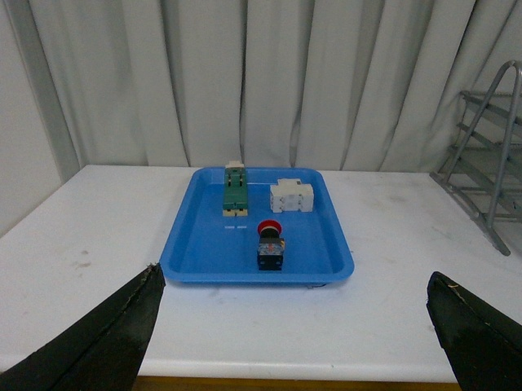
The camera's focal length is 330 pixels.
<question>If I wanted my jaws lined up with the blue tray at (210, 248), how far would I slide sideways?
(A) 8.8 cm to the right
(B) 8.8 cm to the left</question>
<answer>B</answer>
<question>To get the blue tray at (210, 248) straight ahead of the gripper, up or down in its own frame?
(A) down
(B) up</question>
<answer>A</answer>
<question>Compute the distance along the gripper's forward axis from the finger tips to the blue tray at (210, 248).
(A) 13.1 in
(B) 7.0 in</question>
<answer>A</answer>
